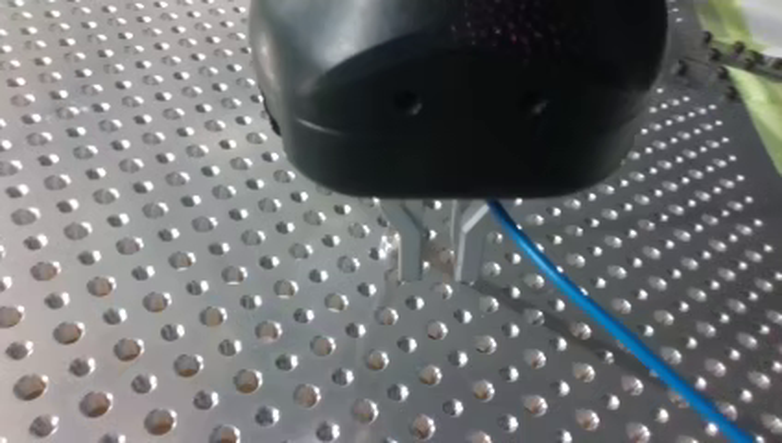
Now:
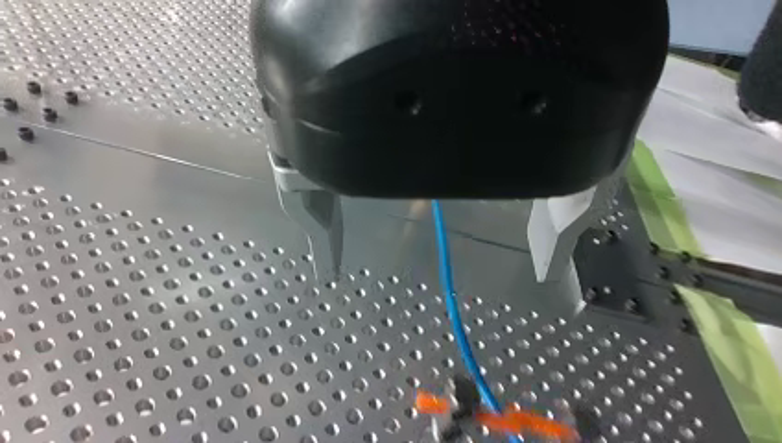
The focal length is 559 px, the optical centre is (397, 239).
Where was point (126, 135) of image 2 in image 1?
out of view
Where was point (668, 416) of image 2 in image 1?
[703, 151]
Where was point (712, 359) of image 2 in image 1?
[754, 120]
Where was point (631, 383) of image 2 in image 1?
[669, 124]
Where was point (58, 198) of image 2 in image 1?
out of view
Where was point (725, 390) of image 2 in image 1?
[764, 142]
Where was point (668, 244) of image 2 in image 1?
[720, 37]
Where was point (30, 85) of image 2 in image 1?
out of view
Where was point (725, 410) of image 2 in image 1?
[762, 155]
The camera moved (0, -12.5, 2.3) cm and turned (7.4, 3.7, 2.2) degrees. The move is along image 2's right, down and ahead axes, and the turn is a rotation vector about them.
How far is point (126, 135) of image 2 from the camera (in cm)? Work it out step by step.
Same point in image 1: out of view, so can't triangulate
Depth ≈ 43.2 cm
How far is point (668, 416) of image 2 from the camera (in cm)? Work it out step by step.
Same point in image 1: (703, 151)
Lens distortion: small
Corrected for the turn = (703, 151) rotated by (-7.4, -3.7, -2.2) degrees = (652, 215)
Disparity in y = 215 - 416 = -201 px
Pixels from centre = 215 - 239 = -24 px
Depth = (focal length · move down - pixels from centre · move ahead) / disparity = (559 · (-12.5) - (-24) · 2.3) / (-201) = (-6987.5 - (-55.2)) / (-201) = -6932.3 / (-201) = 34.5 cm
